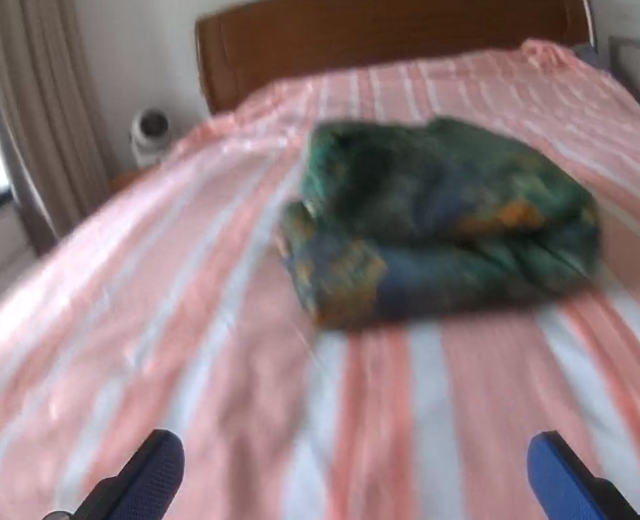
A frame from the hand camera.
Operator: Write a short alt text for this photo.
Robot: A folded dark green patterned cloth rests on a bed with a pink and white striped cover, seen between two gripper fingers.
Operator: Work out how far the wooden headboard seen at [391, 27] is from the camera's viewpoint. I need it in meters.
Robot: approx. 1.57 m
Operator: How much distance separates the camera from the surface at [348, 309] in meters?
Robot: approx. 0.31 m
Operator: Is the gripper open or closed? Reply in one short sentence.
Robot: The gripper is open, with its two fingers spread wide apart.
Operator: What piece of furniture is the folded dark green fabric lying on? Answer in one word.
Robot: Bed
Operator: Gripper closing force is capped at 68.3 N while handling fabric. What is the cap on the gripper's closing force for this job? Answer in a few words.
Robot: 68.3 N
